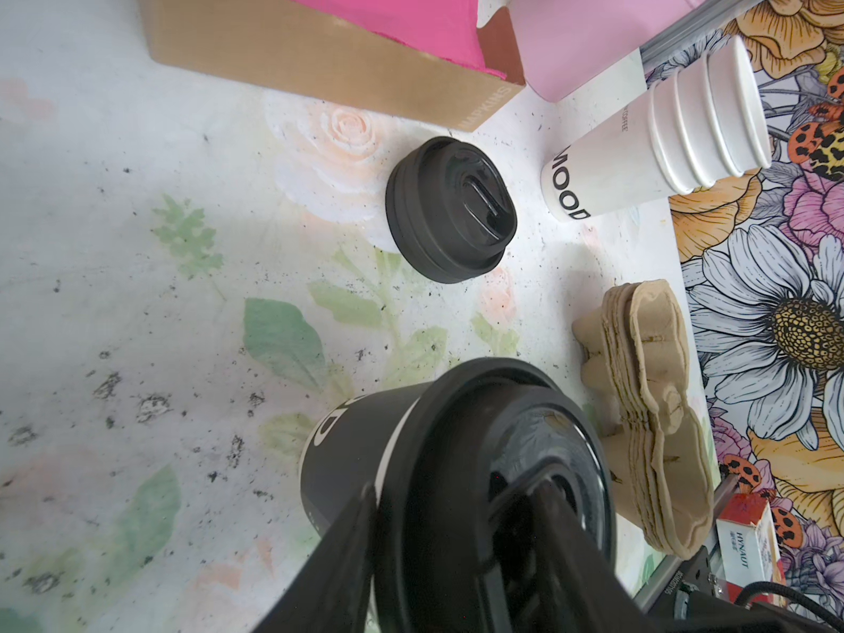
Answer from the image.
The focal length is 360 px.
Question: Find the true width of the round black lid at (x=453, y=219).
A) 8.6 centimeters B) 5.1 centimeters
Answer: A

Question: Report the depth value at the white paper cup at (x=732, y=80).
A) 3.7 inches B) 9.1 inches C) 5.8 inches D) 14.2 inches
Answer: B

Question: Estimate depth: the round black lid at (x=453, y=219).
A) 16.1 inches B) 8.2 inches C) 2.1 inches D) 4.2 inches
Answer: B

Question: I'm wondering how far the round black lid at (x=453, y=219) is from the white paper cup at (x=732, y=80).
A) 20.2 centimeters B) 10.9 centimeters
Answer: A

